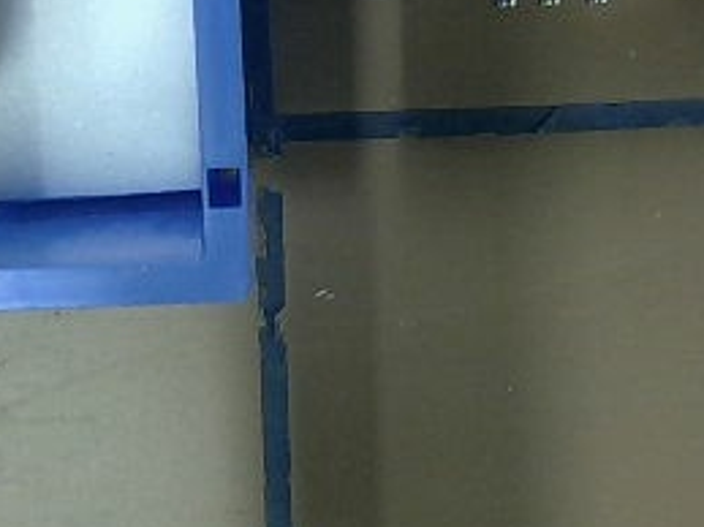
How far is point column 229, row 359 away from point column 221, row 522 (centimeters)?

around 6.3 centimeters

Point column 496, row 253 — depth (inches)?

around 18.3 inches

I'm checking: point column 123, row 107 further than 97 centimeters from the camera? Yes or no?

no

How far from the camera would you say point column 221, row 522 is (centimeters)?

around 47.2 centimeters

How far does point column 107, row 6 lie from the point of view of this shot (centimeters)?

around 41.0 centimeters

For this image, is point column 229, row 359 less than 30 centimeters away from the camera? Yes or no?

no

